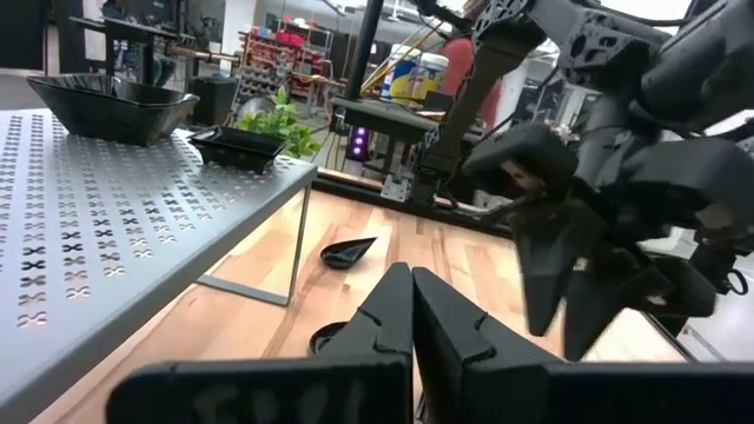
How far in front of the end effector tip, along its axis, is the wavy-rimmed black dish near <106, 107> in inches?
=> 7.6
How far is the wavy-rimmed black dish near <106, 107> displaced sideways from the gripper fingers in inches?
=> 8.4 left
For pointing straight at the wavy-rimmed black dish near <106, 107>, is the needed shift up or down in the camera frame?
=> up
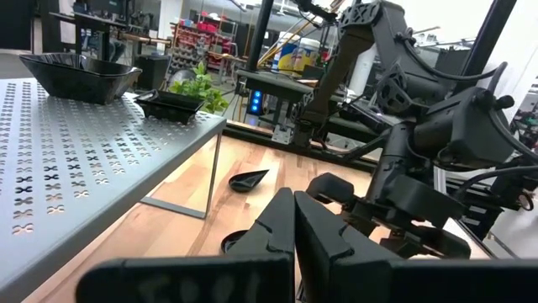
How far in front of the end effector tip, along its axis, is the black wavy-rimmed square dish near <81, 78> in inches?
=> 7.6
How far is the black wavy-rimmed square dish near <81, 78> displaced sideways from the gripper fingers in inches?
=> 8.2 left
For pointing straight at the black wavy-rimmed square dish near <81, 78>, is the needed shift up or down in the camera frame?
=> up
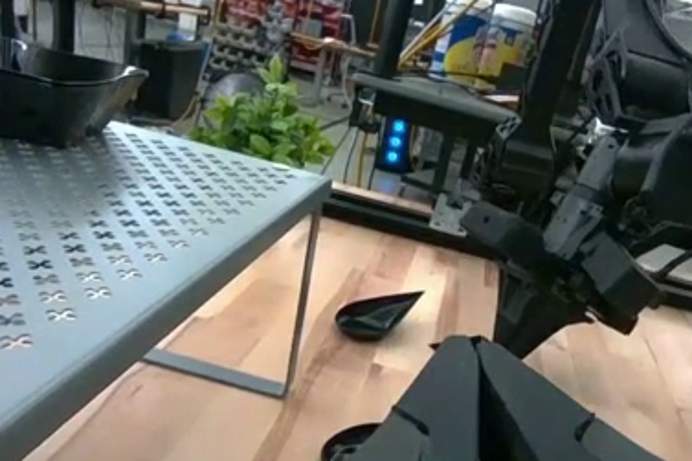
How far in front of the end effector tip, along its axis, is the black wavy-rimmed square dish near <8, 89> in inches?
=> 7.6
How far is the black wavy-rimmed square dish near <8, 89> displaced sideways from the gripper fingers in inches?
=> 8.3 left
For pointing straight at the black wavy-rimmed square dish near <8, 89>, is the needed shift up or down in the camera frame?
=> up
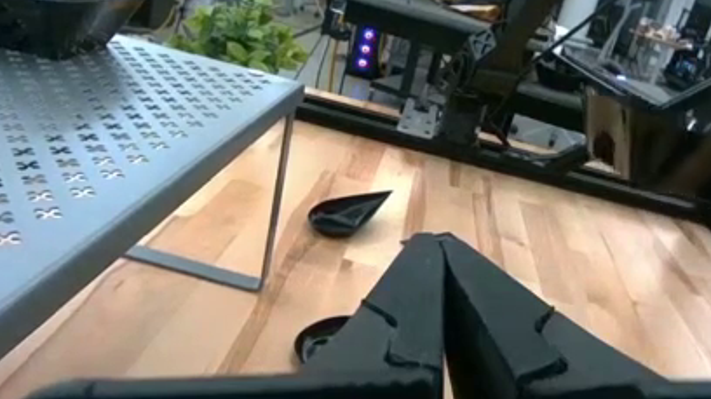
How far in front of the end effector tip, along its axis, is the black wavy-rimmed square dish near <20, 4> in inches?
=> 7.7
How far is the black wavy-rimmed square dish near <20, 4> displaced sideways from the gripper fingers in inches?
=> 7.9 left
For pointing straight at the black wavy-rimmed square dish near <20, 4>, is the needed shift up or down in the camera frame?
=> up
